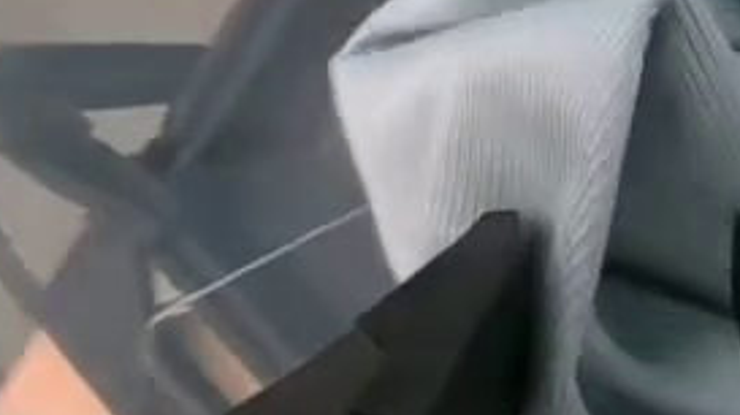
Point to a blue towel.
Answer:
(573, 80)

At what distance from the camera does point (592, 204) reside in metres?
0.094

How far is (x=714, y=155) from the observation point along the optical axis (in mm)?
105

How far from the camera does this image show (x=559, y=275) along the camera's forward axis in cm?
9.5

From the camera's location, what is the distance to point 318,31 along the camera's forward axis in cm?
29.2

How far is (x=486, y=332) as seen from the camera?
77 millimetres

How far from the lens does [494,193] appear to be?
109 millimetres

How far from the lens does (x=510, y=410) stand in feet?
0.295
